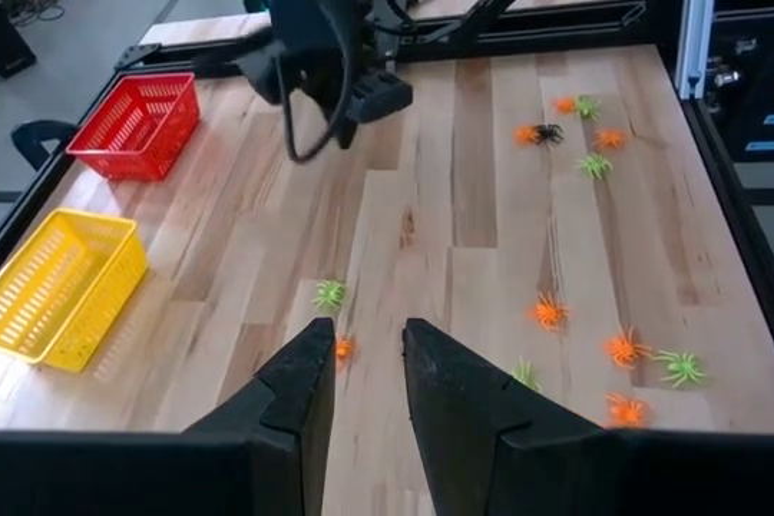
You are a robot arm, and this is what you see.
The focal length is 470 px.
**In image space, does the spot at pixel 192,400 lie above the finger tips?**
no

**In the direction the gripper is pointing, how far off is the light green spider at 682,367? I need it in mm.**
186 millimetres

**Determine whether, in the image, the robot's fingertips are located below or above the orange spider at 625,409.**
above

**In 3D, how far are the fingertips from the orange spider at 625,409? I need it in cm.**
29.5 centimetres

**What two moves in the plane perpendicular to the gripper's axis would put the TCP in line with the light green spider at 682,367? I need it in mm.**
239 millimetres right, 127 millimetres down

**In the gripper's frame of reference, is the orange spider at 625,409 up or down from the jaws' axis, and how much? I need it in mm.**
148 millimetres down

